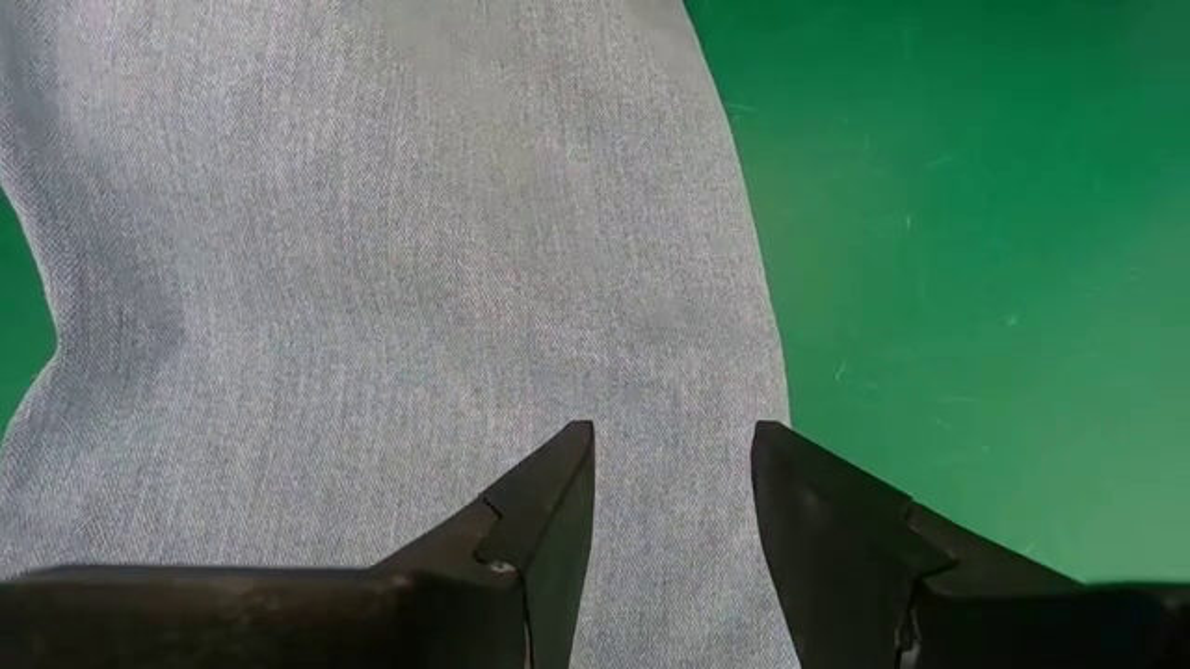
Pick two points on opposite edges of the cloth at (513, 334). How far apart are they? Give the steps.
Real size ≈ 21.0 cm
Edge pixels: (58, 334), (776, 334)
Size in the image = 776 − 58 = 718 px
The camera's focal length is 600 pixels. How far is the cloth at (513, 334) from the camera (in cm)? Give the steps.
Distance from the camera = focal length × real size / size in the image = 600 × 21.0 / 718 = 17.5 cm
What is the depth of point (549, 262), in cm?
18.9
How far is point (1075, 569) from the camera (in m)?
0.175
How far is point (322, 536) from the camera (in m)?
0.164
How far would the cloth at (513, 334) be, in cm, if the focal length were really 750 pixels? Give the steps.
Distance from the camera = focal length × real size / size in the image = 750 × 21.0 / 718 = 21.9 cm
